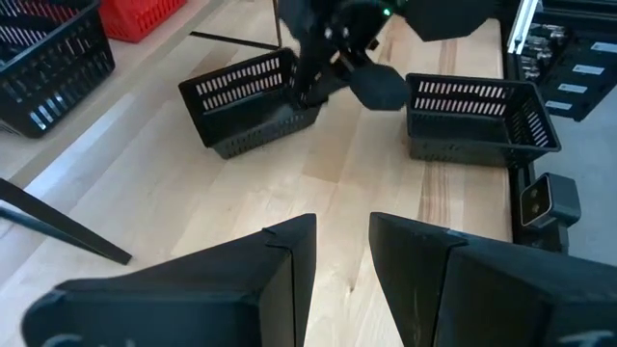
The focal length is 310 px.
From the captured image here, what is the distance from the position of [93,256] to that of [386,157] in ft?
1.096

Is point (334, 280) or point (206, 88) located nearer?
point (334, 280)

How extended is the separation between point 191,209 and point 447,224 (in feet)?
0.900

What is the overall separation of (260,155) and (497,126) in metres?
0.321

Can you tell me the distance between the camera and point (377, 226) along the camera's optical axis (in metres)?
0.098

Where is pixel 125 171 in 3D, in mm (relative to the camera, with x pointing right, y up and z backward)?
(-221, 6, -370)

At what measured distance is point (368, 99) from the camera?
27.3 centimetres

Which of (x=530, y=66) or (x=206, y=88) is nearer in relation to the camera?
(x=206, y=88)

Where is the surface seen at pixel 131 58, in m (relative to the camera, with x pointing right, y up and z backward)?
(-0.160, 0.105, -0.275)

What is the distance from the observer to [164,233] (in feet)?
1.044

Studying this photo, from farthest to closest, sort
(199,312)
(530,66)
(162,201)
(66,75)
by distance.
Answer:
(530,66)
(162,201)
(66,75)
(199,312)

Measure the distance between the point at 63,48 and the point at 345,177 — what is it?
27.5 cm

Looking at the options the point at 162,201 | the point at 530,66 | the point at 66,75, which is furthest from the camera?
the point at 530,66

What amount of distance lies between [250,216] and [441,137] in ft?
0.879

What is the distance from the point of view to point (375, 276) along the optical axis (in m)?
0.292

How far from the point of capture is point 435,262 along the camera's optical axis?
0.065 meters

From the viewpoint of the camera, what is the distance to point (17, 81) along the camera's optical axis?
0.205 m

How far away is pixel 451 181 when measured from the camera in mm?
368

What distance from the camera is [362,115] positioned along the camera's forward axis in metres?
0.428

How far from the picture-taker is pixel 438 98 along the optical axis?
0.426 metres

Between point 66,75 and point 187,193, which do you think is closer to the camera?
point 66,75

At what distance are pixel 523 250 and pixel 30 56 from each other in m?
0.287

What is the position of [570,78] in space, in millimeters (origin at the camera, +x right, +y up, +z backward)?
(523, 198, -623)
